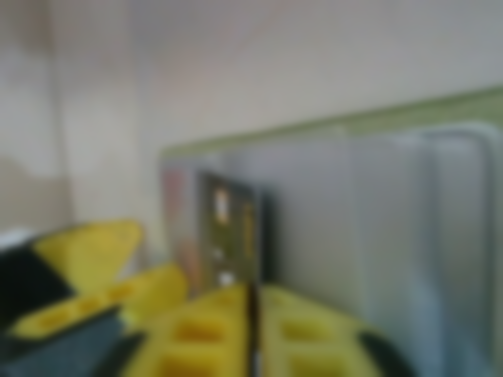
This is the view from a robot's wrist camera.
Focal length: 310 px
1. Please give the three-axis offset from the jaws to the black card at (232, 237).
Looks like 0.8 cm left, 0.4 cm up and 2.7 cm forward.
